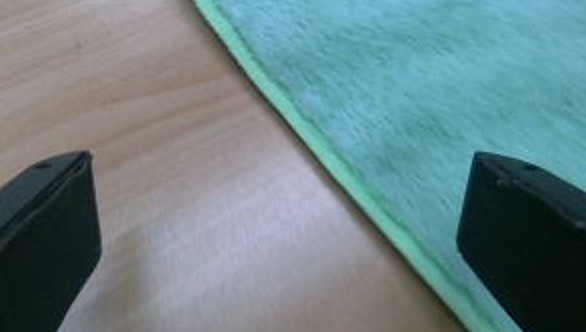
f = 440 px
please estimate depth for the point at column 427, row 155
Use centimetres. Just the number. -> 13.8
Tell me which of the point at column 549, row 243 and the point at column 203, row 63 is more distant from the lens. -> point at column 203, row 63
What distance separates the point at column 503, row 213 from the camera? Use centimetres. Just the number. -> 8.7
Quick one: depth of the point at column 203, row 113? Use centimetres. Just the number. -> 13.5
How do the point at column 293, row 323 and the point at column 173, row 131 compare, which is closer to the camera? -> point at column 293, row 323
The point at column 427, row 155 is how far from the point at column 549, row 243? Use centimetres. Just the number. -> 6.3
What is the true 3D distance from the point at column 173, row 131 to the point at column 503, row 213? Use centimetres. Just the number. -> 9.1
